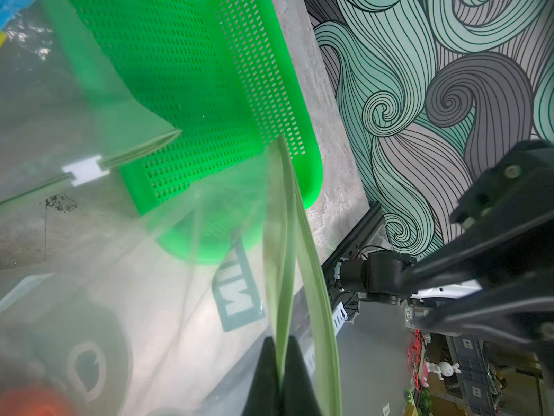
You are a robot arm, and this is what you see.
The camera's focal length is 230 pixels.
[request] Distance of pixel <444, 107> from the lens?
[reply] Around 52.9 cm.
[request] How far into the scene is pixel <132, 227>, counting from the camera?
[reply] I'd estimate 25.8 cm.
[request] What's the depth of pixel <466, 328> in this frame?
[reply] 10.3 cm from the camera.
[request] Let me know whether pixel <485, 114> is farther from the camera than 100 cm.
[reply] no
